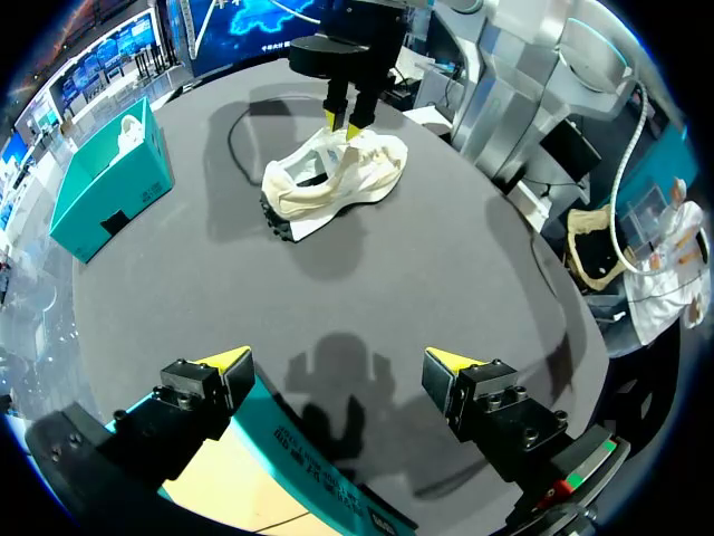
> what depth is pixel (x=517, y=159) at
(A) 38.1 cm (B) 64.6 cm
(B) 64.6 cm
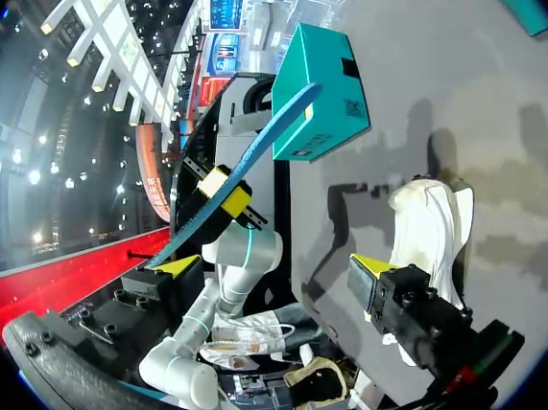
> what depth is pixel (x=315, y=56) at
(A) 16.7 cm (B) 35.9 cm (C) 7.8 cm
(B) 35.9 cm
